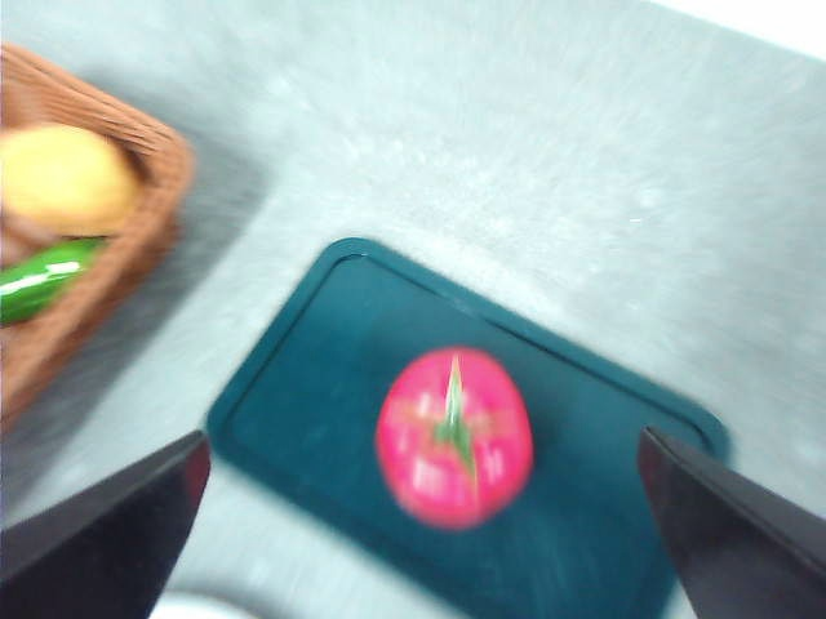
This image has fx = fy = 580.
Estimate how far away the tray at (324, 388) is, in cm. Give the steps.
True size: about 15.3 cm
Edges: (405, 573), (531, 322)
Apparent size = sqrt((531 - 405)^2 + (573 - 322)^2) = 281 px
Depth = focal length * true size / apparent size = 580 * 15.3 / 281 = 31.6 cm
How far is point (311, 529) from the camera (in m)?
0.32
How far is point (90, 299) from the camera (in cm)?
30.1
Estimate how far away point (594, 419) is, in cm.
32.4
